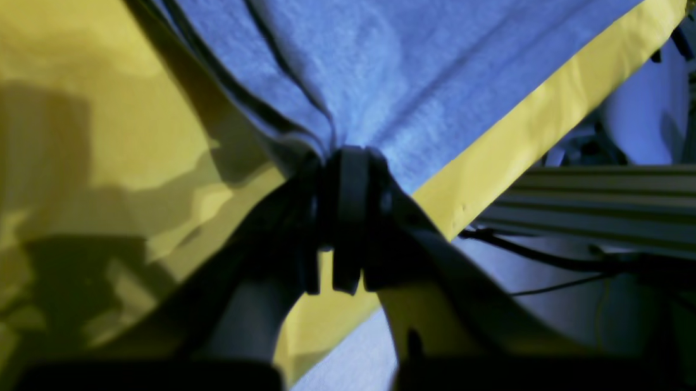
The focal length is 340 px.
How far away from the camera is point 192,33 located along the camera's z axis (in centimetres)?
12.2

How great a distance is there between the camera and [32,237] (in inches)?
4.33

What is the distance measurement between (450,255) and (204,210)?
10.0 cm

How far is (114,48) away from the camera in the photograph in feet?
0.38

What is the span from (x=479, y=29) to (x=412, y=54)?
0.05 m

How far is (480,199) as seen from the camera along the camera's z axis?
9.29 inches

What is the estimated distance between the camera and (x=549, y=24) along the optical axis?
234 millimetres

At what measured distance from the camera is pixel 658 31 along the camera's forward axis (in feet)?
1.22

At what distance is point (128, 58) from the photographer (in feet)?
0.39

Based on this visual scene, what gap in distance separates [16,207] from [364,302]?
147mm

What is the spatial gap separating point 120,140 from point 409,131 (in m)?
0.13

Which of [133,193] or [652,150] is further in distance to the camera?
[652,150]

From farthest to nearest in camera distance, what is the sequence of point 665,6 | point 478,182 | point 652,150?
1. point 652,150
2. point 665,6
3. point 478,182

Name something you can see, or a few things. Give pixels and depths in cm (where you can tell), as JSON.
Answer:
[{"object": "aluminium rail", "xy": [620, 204]}, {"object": "yellow table", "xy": [20, 54], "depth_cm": 10.3}]

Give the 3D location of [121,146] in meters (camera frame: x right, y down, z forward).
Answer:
(-0.081, -0.018, 0.119)

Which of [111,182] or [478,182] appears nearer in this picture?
[111,182]

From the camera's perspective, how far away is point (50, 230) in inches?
4.40

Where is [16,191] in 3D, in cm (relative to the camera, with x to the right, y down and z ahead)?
(-10.8, -0.1, 10.7)
